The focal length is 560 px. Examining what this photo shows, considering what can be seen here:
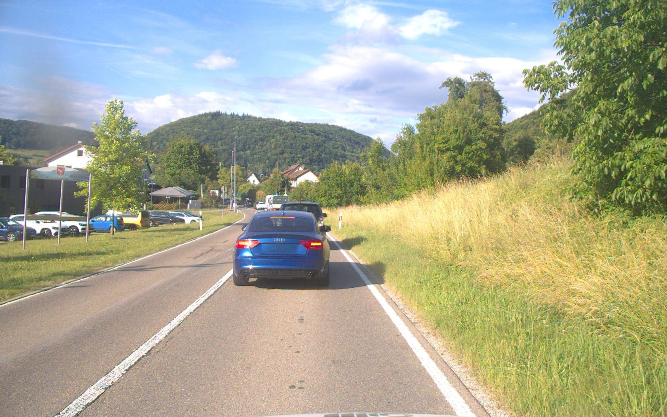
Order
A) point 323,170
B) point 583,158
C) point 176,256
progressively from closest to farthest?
point 583,158 → point 176,256 → point 323,170

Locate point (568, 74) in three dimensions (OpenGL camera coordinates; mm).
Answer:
(5716, 3111, -13989)

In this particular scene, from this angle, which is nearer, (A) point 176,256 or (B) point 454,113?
(A) point 176,256

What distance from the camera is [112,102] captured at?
3455 cm

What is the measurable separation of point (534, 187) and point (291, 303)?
1176cm

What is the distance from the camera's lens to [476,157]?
40.7 meters

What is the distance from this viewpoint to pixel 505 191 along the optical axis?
20.0 metres

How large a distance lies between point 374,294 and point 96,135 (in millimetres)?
30437

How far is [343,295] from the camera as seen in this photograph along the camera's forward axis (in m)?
9.53

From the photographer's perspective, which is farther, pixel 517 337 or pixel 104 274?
pixel 104 274

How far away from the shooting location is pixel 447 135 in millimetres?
39894

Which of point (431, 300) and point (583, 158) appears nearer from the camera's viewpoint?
point (431, 300)

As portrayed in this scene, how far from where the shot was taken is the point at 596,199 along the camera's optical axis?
46.2ft

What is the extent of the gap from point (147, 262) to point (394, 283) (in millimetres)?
7020

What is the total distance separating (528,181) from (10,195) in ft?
166

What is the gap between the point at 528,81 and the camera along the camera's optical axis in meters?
13.4

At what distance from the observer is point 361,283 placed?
36.8 ft

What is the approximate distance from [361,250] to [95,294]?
388 inches

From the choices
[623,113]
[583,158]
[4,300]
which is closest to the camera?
[4,300]

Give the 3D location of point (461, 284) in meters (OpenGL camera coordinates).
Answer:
(1.99, -1.22, -9.07)

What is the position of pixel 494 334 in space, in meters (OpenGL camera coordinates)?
(1.69, -1.34, -6.11)

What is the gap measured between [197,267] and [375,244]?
6.78m

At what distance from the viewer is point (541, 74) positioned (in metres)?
13.5
